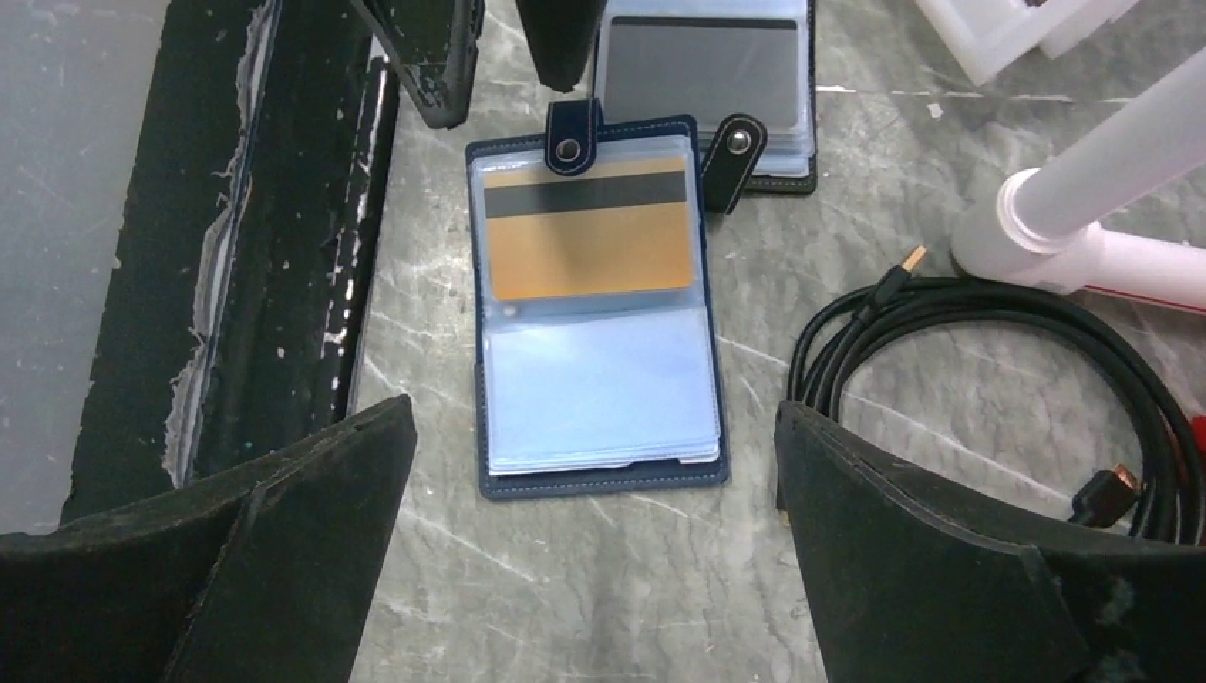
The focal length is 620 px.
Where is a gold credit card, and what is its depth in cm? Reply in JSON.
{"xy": [588, 234], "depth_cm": 26.1}
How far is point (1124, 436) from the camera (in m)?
0.26
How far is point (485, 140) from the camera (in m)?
0.28
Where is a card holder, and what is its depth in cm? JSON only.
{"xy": [596, 376], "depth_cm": 25.6}
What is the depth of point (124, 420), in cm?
27.3
